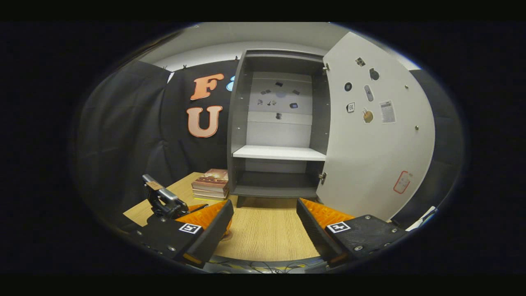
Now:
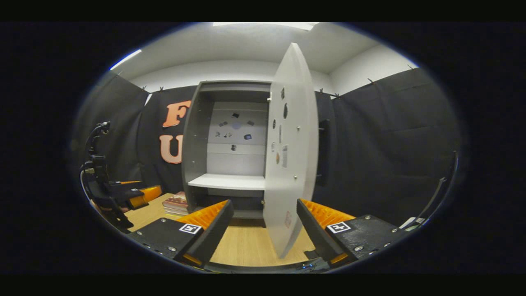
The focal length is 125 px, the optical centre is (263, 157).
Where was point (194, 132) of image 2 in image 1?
[241, 97]
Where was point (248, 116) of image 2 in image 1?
[292, 85]
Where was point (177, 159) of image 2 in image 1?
[208, 132]
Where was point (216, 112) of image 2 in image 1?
[256, 81]
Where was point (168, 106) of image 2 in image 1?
[195, 80]
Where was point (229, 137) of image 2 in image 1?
[273, 105]
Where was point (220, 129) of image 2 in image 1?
[262, 97]
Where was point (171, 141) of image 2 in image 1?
[200, 113]
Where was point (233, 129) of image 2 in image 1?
[277, 97]
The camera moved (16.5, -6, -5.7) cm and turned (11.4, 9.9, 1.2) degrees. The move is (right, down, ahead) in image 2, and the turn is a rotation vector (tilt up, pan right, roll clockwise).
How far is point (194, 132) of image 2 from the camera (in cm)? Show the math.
Same point in image 1: (241, 97)
Lens distortion: too large to triangulate
Depth ≈ 56.8 cm
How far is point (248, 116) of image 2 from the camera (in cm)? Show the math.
Same point in image 1: (292, 85)
Lens distortion: too large to triangulate
Depth ≈ 84.0 cm
